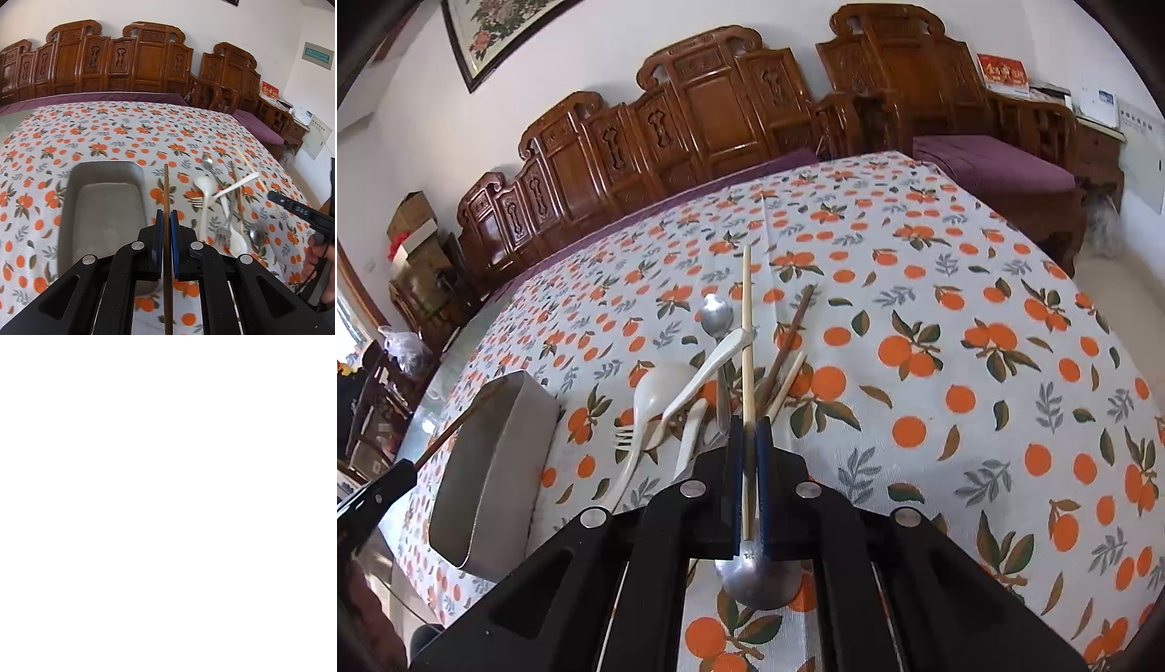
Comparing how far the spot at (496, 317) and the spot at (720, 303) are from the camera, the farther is the spot at (496, 317).
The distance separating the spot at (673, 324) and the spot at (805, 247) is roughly 16.4 cm.
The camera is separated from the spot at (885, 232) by 31.2 cm.
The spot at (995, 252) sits 23.8 cm from the camera.
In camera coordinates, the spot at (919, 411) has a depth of 17.3 cm.
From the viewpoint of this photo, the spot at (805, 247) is 33.6 cm away.
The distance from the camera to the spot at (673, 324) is 31.6 cm.
